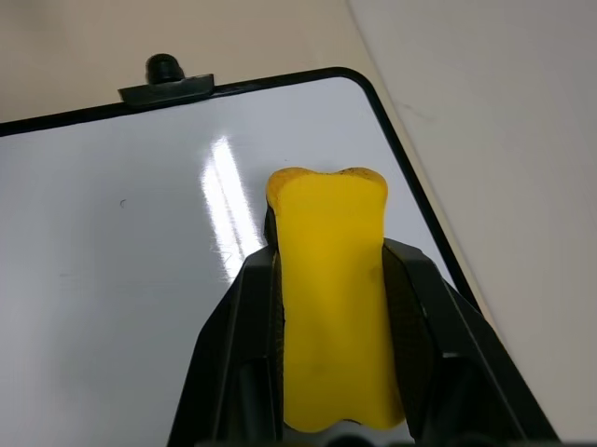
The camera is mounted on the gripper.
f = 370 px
What depth would a depth sensor at the camera report for the spot at pixel x=249, y=211? (Unit: cm)
Answer: 11.5 centimetres.
From this vantage point, how far off is the spot at pixel x=236, y=330? (Unit: cm)
Answer: It's about 6.5 centimetres away.
Measured from the camera, is the spot at pixel x=95, y=253 farther than the spot at pixel x=355, y=70?
Answer: No
How far does the spot at pixel x=355, y=70 sit from the spot at pixel x=293, y=317? (Unit: cm)
Answer: Best guess: 10.4 centimetres.
Estimate depth: the spot at pixel x=398, y=156. (Unit: cm)
Answer: Its depth is about 13.0 centimetres.
How far apart are the spot at pixel x=398, y=156 and the spot at pixel x=249, y=211 in real space, point to point? (Unit: cm)
Answer: ~5.7 centimetres
depth of the spot at pixel x=346, y=211
(Unit: cm)
Answer: Roughly 9.6 centimetres.
I want to know how far the spot at pixel x=293, y=317 is from the camera. (Unit: cm)
Answer: 8.6 centimetres or so.
